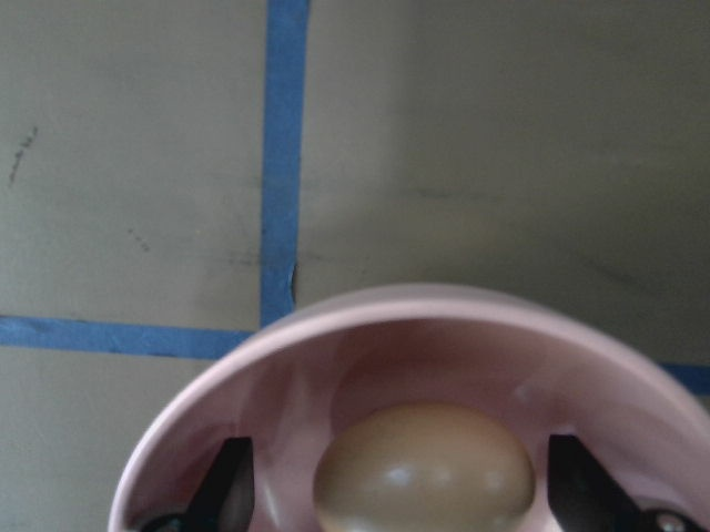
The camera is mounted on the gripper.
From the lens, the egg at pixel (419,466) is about 5 inches away.
